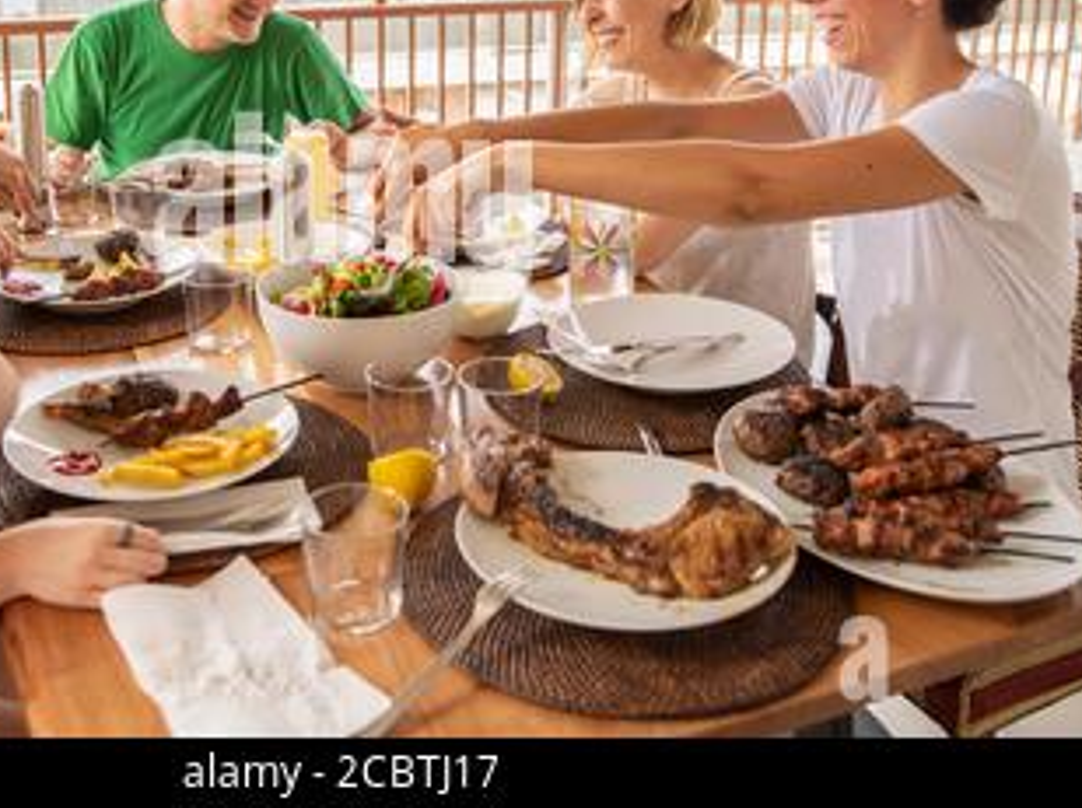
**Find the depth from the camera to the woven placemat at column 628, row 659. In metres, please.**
Approximately 1.419 metres.

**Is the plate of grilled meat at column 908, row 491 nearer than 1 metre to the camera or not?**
No

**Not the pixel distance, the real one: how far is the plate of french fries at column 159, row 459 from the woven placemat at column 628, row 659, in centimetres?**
I get 48.8 centimetres.

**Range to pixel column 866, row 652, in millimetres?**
1428 millimetres from the camera.

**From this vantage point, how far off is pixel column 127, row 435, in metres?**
1.772 metres, roughly.

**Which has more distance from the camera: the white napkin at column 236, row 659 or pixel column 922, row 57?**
Pixel column 922, row 57 is the more distant one.

